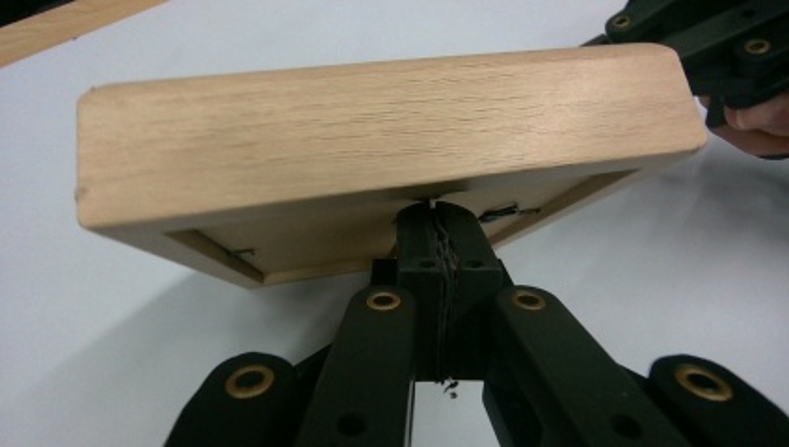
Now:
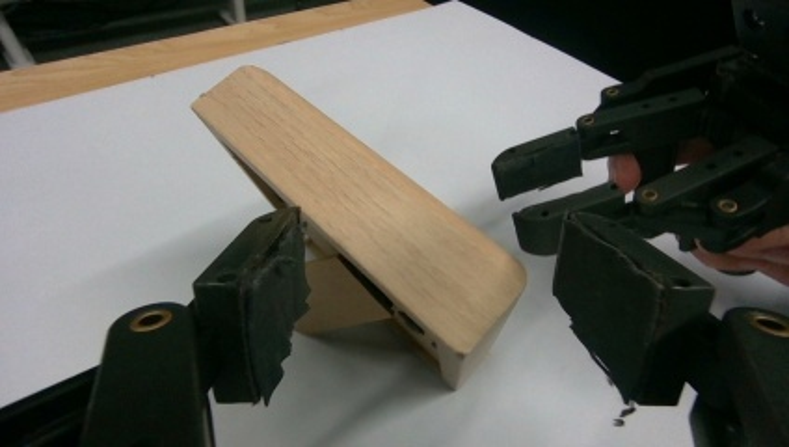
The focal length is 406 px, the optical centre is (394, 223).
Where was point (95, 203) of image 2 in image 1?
[34, 193]
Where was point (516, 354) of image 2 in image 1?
[543, 277]
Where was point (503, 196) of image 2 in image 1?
moved
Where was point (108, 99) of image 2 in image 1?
[27, 73]
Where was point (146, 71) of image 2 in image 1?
[69, 38]
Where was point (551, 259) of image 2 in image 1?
hidden
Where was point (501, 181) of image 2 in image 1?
moved
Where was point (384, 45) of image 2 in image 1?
out of view
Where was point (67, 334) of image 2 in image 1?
[28, 343]
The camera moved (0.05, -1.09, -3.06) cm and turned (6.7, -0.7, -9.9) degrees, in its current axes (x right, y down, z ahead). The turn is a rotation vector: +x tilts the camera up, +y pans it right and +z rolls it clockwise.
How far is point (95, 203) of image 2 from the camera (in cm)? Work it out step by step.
In image 1: (34, 193)
Lens distortion: small
With the camera's turn undone = (34, 193) rotated by (-6.7, 0.7, 9.9) degrees = (53, 181)
Shift in x = 53 - 95 = -42 px
Pixels from centre = 53 - 394 = -341 px
Depth = (focal length * move right - pixels from centre * move ahead) / shift = (406 * 0.05 - (-341) * (-3.06)) / (-42) = (20.3 - 1043.46) / (-42) = -1023.16 / (-42) = 24.4 cm
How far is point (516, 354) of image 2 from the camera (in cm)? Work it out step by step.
In image 1: (543, 277)
Lens distortion: small
With the camera's turn undone = (543, 277) rotated by (-6.7, 0.7, 9.9) degrees = (537, 353)
Shift in x = 537 - 516 = 21 px
Pixels from centre = 537 - 394 = 143 px
Depth = (focal length * move right - pixels from centre * move ahead) / shift = (406 * 0.05 - 143 * (-3.06)) / 21 = (20.3 - (-437.58)) / 21 = 457.88 / 21 = 21.8 cm
